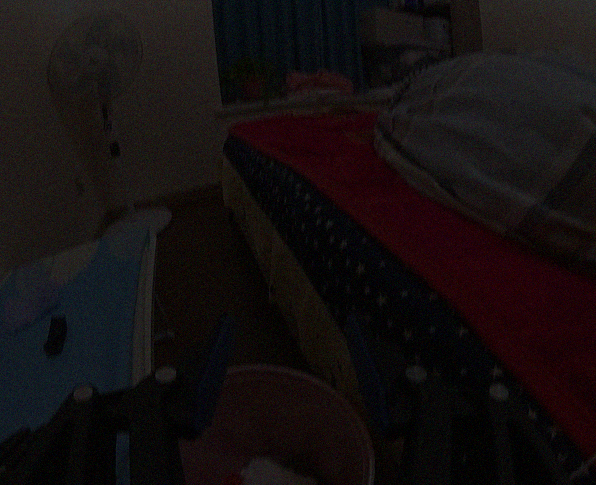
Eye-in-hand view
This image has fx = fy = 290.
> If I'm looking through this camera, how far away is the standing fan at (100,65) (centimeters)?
81.6 cm
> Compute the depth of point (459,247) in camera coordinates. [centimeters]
23.4 cm
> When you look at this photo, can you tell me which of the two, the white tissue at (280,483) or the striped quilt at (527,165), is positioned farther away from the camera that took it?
The white tissue
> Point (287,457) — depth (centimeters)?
41.0 cm
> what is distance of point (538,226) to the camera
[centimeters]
19.2 cm
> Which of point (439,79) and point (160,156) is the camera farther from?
Point (160,156)
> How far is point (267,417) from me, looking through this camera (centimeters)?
36.6 cm
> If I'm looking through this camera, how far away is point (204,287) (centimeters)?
99.2 cm
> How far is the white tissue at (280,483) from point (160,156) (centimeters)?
155.3 cm
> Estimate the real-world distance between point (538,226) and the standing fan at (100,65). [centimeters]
138.0 cm
